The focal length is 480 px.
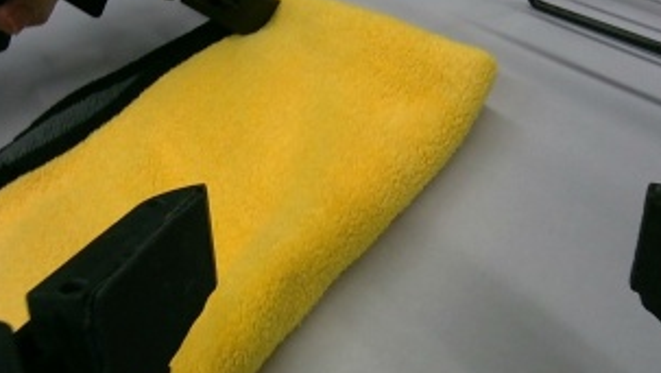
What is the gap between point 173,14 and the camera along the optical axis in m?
0.283

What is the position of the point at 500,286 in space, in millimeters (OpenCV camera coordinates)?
(53, 32, 145)

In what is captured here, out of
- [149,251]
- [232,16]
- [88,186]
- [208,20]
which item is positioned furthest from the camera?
[208,20]

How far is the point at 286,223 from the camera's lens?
15.3 cm

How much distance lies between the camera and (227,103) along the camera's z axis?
20.3cm

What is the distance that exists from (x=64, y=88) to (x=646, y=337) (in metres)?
0.284

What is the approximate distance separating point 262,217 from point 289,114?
0.153 ft

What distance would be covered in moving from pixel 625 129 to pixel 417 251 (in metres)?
0.091

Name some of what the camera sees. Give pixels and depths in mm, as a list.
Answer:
- cloth [278, 129]: 185 mm

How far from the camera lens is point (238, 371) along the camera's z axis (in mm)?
124

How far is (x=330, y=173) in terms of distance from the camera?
0.161 m

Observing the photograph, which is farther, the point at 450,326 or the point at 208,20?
the point at 208,20

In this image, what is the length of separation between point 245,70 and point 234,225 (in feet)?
0.263

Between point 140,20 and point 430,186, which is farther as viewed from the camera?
point 140,20

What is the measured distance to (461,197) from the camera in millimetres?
166

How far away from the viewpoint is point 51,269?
17.5 cm

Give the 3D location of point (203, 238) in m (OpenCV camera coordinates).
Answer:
(-0.023, 0.010, 0.092)

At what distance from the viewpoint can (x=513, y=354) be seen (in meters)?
0.133
